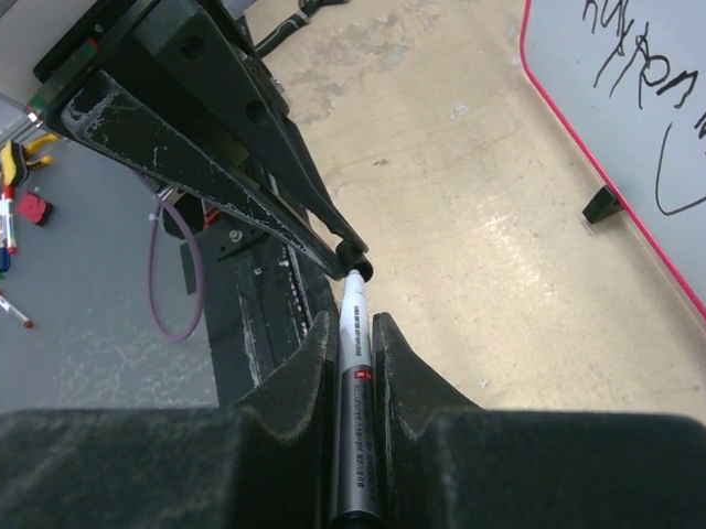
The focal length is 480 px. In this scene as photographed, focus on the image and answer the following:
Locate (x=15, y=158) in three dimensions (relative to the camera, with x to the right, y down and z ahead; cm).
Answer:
(-52.1, -16.4, 74.4)

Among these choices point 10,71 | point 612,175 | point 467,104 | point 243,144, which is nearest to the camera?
point 10,71

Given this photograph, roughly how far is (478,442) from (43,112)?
0.550ft

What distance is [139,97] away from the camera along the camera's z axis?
0.532 ft

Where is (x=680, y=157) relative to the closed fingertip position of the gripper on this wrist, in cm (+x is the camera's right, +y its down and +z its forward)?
(18.9, -9.1, 12.4)

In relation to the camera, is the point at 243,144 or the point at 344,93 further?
the point at 344,93

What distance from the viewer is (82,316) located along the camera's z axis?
1.955 feet

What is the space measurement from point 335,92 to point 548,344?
349 millimetres

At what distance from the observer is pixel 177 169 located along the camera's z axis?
174mm

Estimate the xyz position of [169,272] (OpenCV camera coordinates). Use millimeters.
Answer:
(-210, 9, 550)

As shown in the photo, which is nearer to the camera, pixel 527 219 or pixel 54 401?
pixel 527 219

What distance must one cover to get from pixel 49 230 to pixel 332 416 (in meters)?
0.727

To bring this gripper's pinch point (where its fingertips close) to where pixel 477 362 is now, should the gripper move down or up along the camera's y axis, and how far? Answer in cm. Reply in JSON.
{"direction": "down", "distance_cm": 4.8}

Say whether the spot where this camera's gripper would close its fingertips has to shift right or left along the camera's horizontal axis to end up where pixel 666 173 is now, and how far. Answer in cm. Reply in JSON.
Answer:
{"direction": "right", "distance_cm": 19.1}

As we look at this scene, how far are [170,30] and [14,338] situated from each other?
2.176ft

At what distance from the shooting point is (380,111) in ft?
1.621

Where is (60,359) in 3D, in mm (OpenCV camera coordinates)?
(-361, 117, 589)

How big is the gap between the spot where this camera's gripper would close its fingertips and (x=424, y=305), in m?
0.267

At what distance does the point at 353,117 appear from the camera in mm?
508

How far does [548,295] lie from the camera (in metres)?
0.364

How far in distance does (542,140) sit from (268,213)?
0.978 feet

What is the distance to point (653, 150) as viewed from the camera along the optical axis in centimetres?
29.2

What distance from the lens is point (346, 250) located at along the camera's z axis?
8.41 inches

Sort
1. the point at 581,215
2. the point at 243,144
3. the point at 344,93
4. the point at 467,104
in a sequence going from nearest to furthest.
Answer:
the point at 243,144
the point at 581,215
the point at 467,104
the point at 344,93

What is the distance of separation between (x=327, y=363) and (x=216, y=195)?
102mm

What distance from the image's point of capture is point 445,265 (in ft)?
1.346
